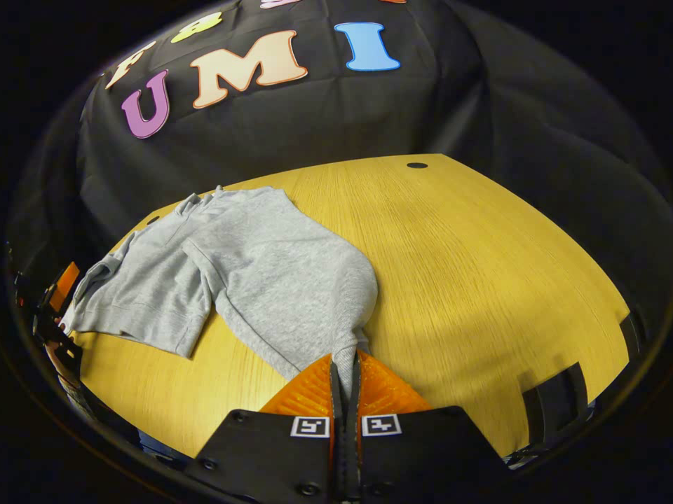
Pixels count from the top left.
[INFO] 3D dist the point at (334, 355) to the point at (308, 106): 69.5 cm
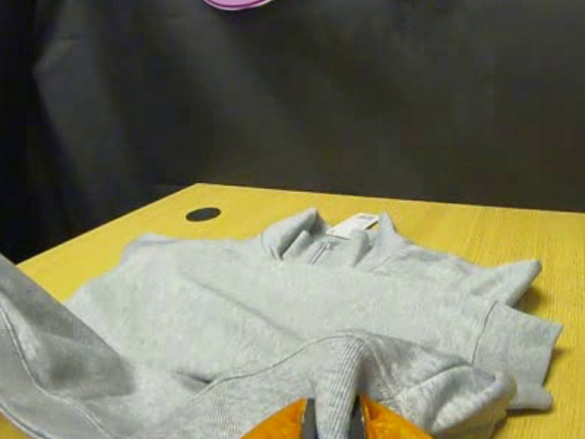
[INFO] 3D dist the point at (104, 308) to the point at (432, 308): 29.1 cm
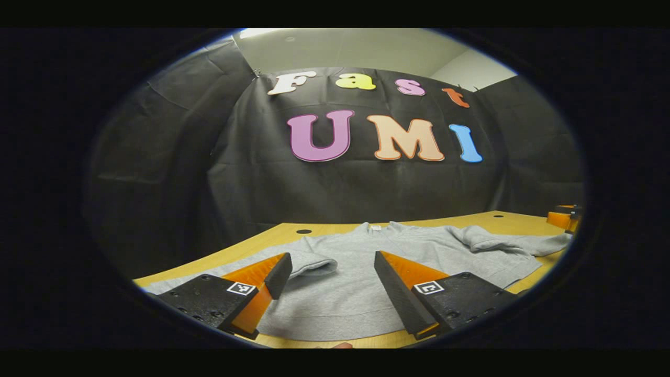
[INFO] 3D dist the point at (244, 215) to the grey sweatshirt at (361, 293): 70.3 cm
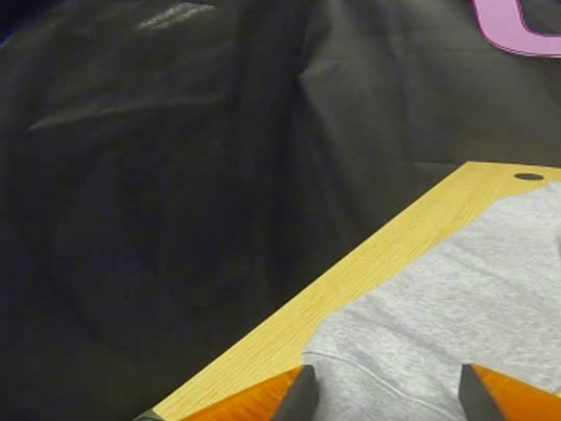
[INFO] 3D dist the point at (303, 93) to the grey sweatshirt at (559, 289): 70.5 cm
